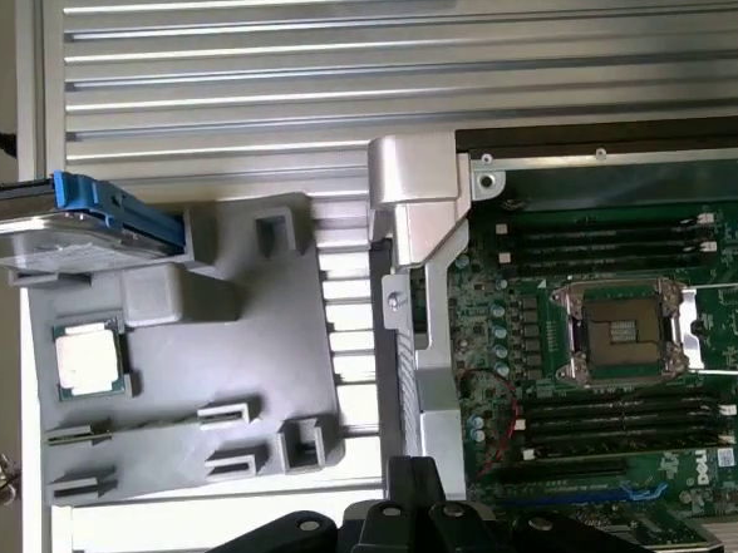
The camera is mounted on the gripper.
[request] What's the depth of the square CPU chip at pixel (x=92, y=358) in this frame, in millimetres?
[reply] Around 351 mm.
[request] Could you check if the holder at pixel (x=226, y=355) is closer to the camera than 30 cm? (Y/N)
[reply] N.
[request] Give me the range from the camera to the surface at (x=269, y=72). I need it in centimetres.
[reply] The depth is 39.0 cm.
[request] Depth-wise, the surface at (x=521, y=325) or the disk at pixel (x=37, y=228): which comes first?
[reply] Going with the disk at pixel (x=37, y=228).
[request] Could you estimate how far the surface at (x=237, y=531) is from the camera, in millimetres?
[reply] About 362 mm.
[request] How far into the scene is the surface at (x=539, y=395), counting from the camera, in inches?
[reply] Roughly 13.8 in from the viewpoint.
